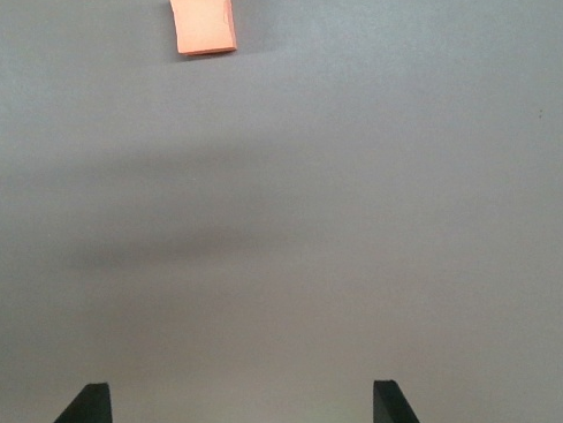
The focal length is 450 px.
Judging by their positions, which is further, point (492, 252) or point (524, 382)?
point (524, 382)

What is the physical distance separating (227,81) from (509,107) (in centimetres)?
33.9

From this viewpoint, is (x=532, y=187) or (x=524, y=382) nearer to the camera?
(x=532, y=187)

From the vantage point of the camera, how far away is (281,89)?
1.747 feet

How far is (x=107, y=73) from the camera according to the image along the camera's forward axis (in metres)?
0.53

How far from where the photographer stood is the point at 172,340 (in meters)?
0.62

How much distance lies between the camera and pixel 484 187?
56.6cm

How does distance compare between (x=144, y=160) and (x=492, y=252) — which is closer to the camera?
(x=144, y=160)

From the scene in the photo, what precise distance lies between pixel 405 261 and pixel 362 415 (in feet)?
0.82

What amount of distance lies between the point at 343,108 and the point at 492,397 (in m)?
0.47

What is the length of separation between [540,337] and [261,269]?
0.40 meters

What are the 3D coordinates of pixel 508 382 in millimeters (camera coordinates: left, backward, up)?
(-330, -642, -248)

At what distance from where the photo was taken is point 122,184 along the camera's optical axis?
22.07 inches

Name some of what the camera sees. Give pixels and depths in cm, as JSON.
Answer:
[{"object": "orange block", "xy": [202, 17], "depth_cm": 46.1}]

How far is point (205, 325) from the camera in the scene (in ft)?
2.01

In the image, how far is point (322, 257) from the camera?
1.930ft

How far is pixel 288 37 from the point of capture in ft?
1.70

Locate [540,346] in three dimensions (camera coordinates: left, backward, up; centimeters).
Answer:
(-36.6, -62.7, -19.1)
